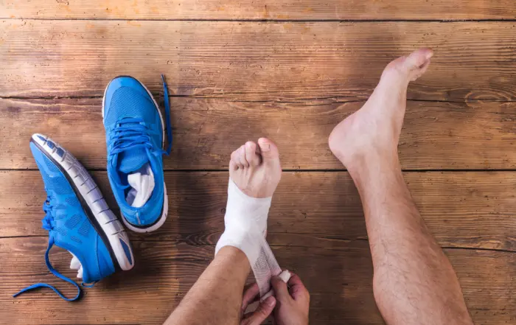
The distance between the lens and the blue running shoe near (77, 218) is 76.0 cm.
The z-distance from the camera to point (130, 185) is 75.4 cm.
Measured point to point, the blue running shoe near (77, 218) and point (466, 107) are 75.4 cm apart.
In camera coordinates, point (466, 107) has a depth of 78.8 cm.
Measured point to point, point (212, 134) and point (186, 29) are 20.7 cm apart.
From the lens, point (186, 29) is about 79.5 cm away.
